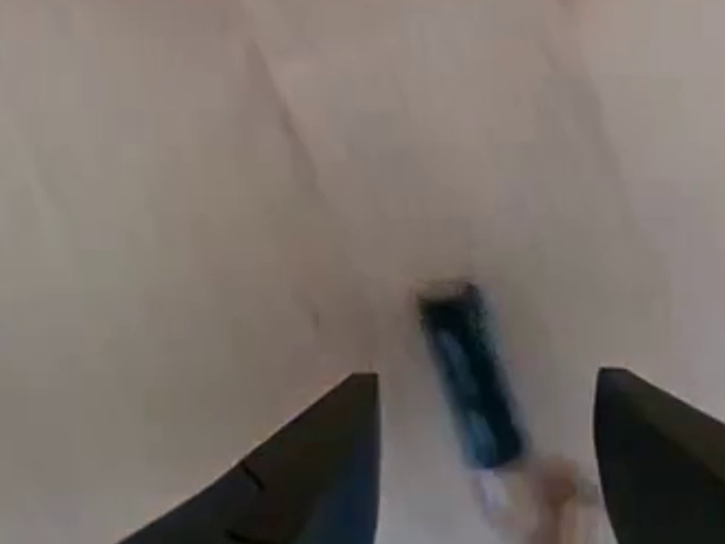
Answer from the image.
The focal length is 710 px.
What left-right shift would put the TCP in line with the dark battery @ (468, 368)? Tell me briefly.
Maybe 0.3 centimetres left.
Distance the end effector must still advance to draw level with the dark battery @ (468, 368)? Tell me briefly.
1.1 centimetres in the pointing direction.
